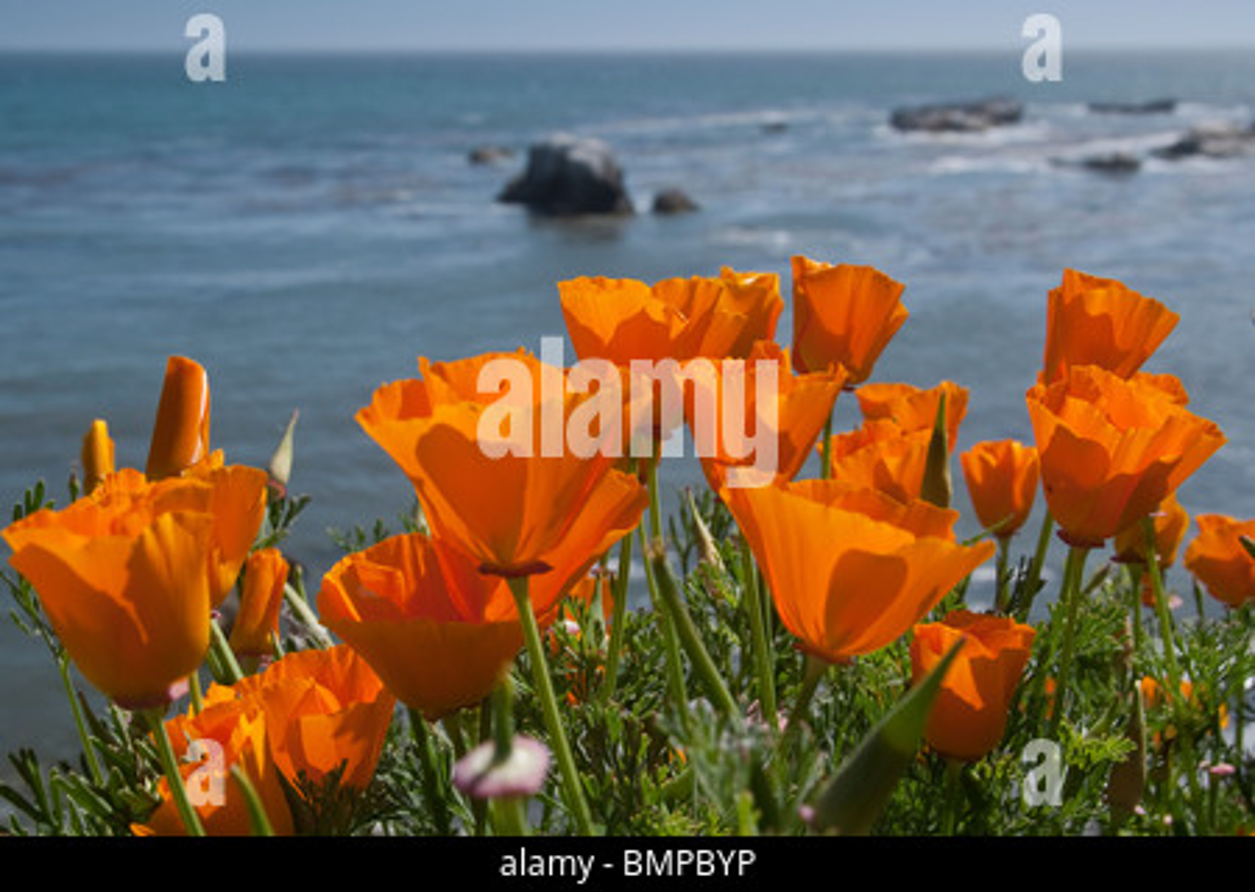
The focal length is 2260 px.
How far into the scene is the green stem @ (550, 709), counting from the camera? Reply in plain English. The z-distance from the camera to the green stem @ (550, 709) is 495mm.
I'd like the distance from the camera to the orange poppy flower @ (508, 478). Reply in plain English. The orange poppy flower @ (508, 478) is at a depth of 496mm.
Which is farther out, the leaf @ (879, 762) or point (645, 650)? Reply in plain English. Given the leaf @ (879, 762) and point (645, 650), the farther one from the lens is point (645, 650).
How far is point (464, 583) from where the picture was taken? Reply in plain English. Seen from the camera, point (464, 583) lies at a depth of 533mm.
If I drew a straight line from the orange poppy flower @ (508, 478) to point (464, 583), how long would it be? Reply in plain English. Going straight from the orange poppy flower @ (508, 478) to point (464, 583) covers 47mm.
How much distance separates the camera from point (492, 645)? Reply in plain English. The distance from the camera to point (492, 645) comes out to 509mm.
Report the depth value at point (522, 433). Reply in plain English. Relative to the camera, point (522, 433) sits at a depth of 497mm.
